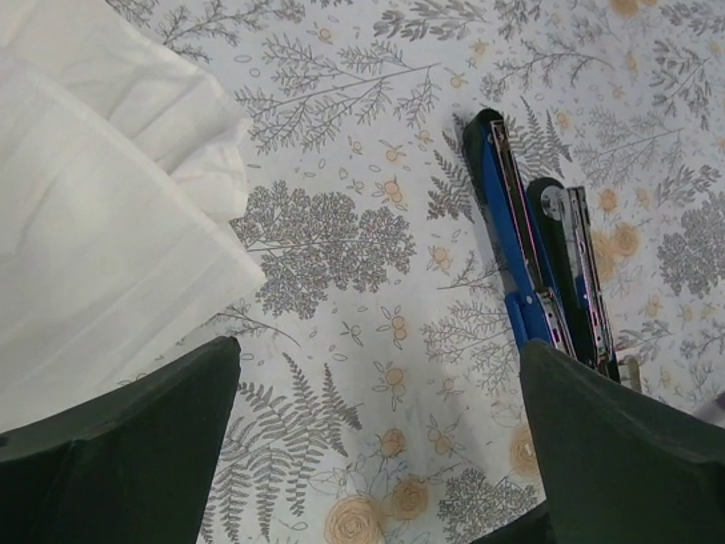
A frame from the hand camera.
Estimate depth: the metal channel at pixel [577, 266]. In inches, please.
The metal channel at pixel [577, 266] sits about 15.3 in away.

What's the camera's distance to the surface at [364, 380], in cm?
About 34.4 cm from the camera.

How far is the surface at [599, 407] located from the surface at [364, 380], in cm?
Somewhere around 25.9 cm.

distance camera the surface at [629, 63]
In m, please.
Somewhere near 0.485 m.

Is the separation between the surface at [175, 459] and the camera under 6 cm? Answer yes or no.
no

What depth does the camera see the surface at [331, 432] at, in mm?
Looks like 331 mm.

